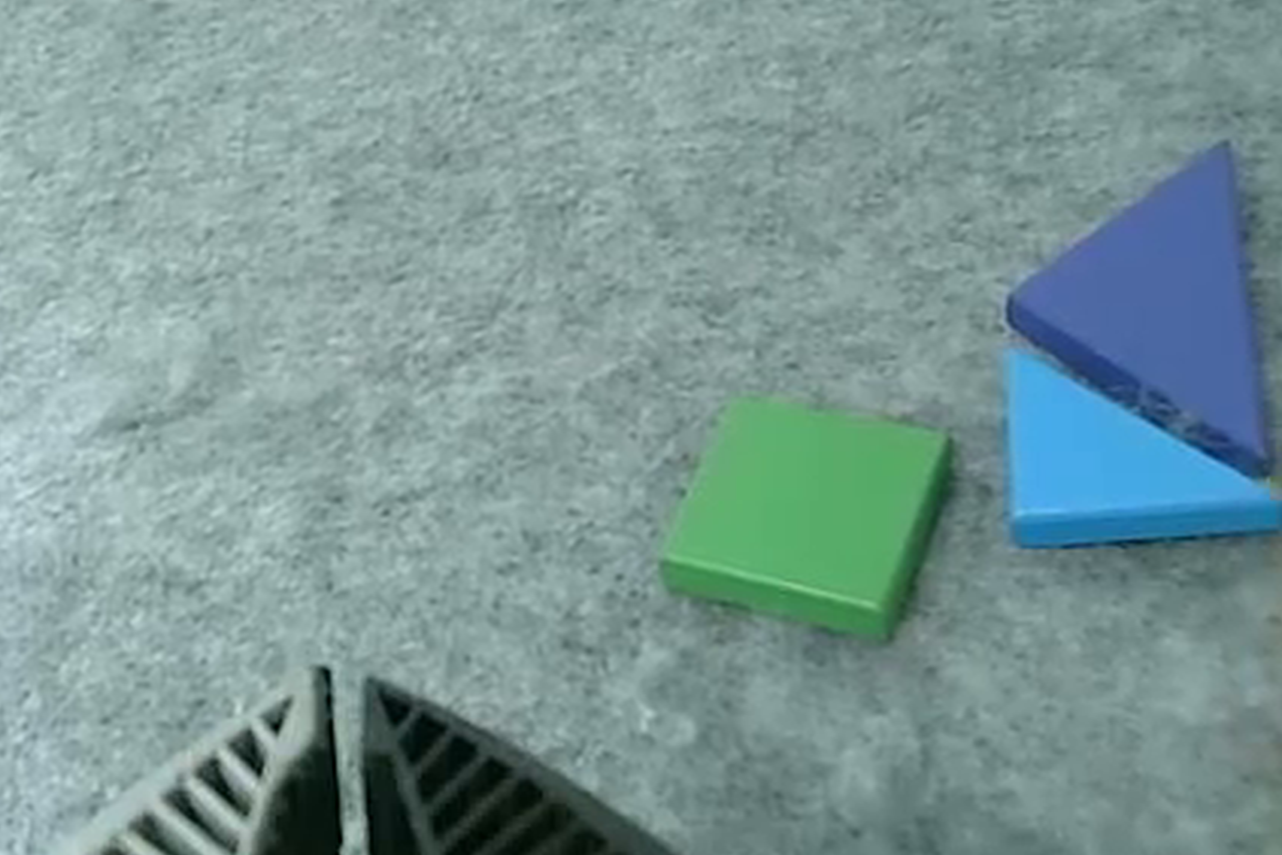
Where along the depth axis is the blue triangle @ (x=1122, y=465), counting from the camera? [centimeters] Return JSON.
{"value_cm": 20.1}
Planning a pinch grasp: is the green square narrower than the 2 cm finger gap? Return JSON.
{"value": false}
For this image, determine the depth of the purple triangle @ (x=1165, y=298). [centimeters] Return JSON.
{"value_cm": 21.5}
please estimate depth for the green square
[centimeters] Return JSON.
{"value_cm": 20.5}
